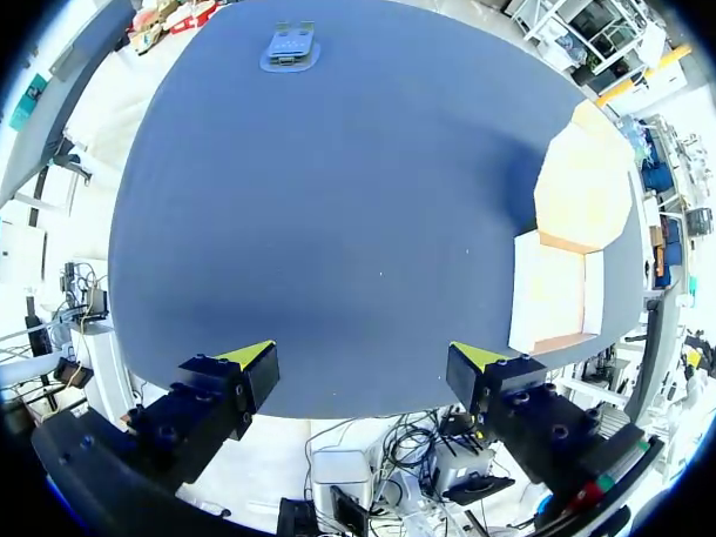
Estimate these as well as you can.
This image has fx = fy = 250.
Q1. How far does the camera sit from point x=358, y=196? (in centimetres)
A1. It's roughly 24.4 cm from the lens.

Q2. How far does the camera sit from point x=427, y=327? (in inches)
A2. About 9.8 in from the camera.

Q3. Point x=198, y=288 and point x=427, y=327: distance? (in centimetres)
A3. My estimate is 24.3 cm.

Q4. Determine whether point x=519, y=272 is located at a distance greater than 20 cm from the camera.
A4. Yes.

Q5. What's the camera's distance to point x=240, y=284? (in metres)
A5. Approximately 0.226 m.

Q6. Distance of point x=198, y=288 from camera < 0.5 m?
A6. Yes.

